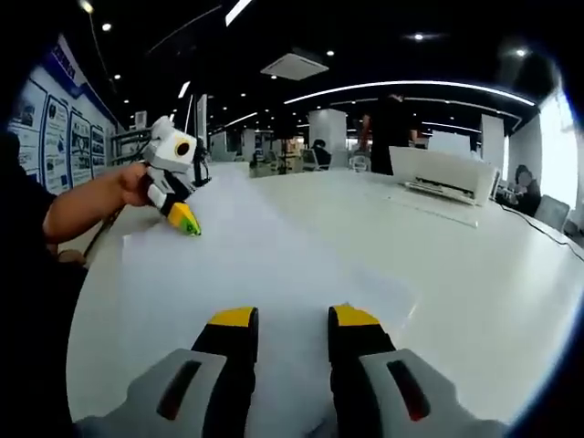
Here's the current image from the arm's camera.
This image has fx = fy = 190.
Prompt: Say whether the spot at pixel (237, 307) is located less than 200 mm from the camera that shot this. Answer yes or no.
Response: Yes.

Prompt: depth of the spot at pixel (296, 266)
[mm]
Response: 174 mm.

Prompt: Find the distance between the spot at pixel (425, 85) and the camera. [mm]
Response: 2685 mm.

